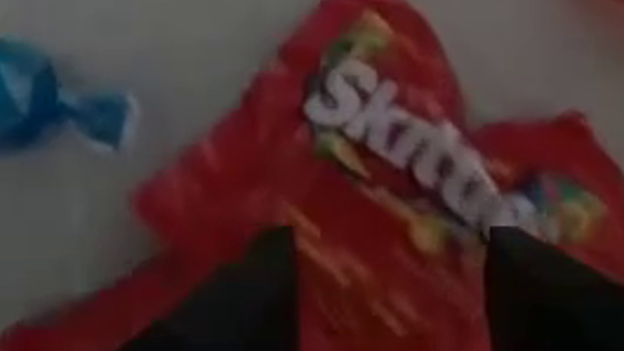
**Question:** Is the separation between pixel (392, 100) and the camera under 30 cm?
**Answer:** Yes.

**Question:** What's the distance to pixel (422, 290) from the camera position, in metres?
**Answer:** 0.137 m.

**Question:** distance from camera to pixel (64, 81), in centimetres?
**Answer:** 14.3 cm.

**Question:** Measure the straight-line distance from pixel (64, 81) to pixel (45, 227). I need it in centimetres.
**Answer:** 2.8 cm.

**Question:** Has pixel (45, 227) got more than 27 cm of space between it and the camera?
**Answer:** No.

